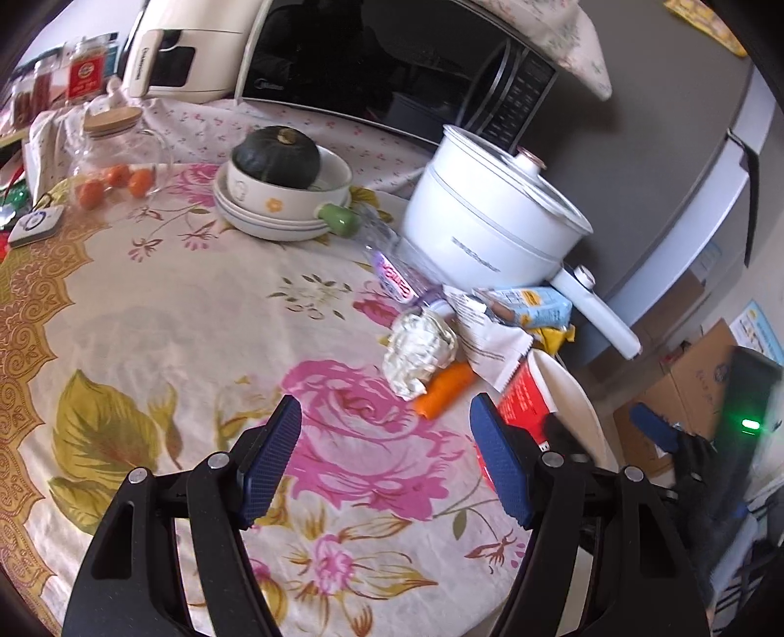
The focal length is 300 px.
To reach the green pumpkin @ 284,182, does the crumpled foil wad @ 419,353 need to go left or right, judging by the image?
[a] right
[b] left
[b] left
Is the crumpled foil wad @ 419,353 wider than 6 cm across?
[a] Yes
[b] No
[a] Yes
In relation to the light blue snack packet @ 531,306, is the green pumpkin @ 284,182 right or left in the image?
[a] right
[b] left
[b] left
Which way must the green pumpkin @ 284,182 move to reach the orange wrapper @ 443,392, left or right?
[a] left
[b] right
[b] right
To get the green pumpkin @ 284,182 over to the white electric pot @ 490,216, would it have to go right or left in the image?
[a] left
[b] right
[b] right
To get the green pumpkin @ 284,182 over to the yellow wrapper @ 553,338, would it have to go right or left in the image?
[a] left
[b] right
[b] right
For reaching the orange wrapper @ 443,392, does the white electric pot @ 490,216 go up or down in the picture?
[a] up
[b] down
[b] down
